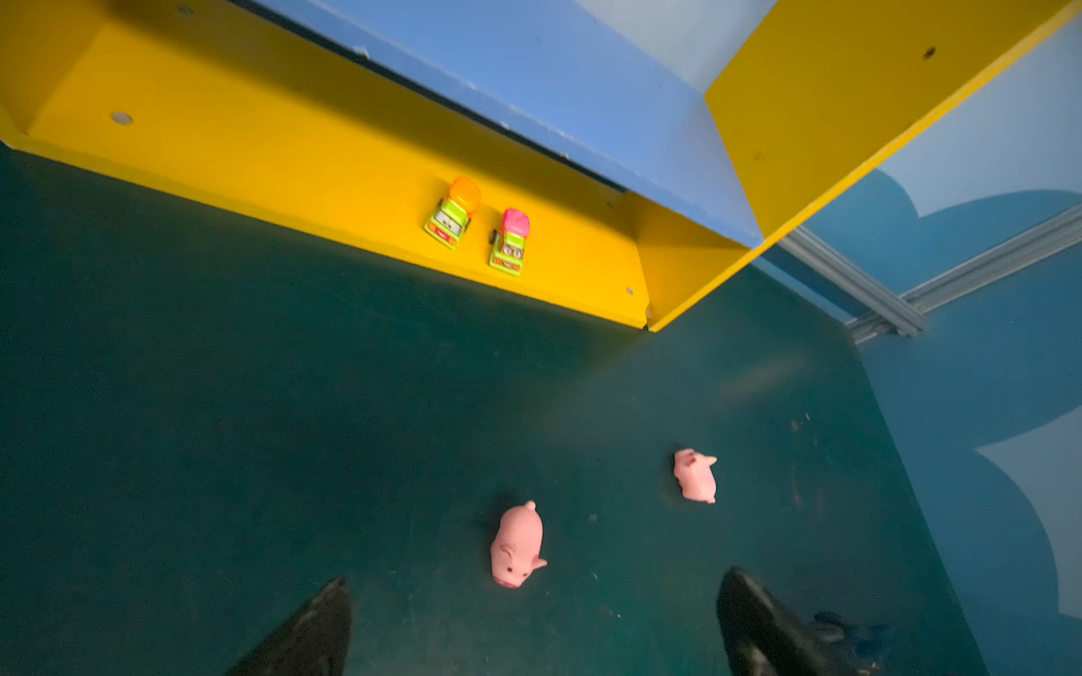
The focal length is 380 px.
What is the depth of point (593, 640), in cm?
26.1
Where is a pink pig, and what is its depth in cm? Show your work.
Pixel: (516, 547)
Endpoints: (491, 548), (541, 542)
Size in pixels = √((541 − 491)² + (548 − 542)²) = 50 px
Actual size ≈ 3.2 cm
Distance from the camera = focal length × actual size / size in pixels = 380 × 3.2 / 50 = 24.3 cm
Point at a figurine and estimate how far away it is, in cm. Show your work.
Pixel: (448, 221)
Endpoints: (437, 239), (474, 183)
Size in pixels = √((474 − 437)² + (239 − 183)²) = 67 px
Actual size ≈ 5.2 cm
Distance from the camera = focal length × actual size / size in pixels = 380 × 5.2 / 67 = 29.5 cm
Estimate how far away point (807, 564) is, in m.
0.402
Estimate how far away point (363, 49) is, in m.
0.185
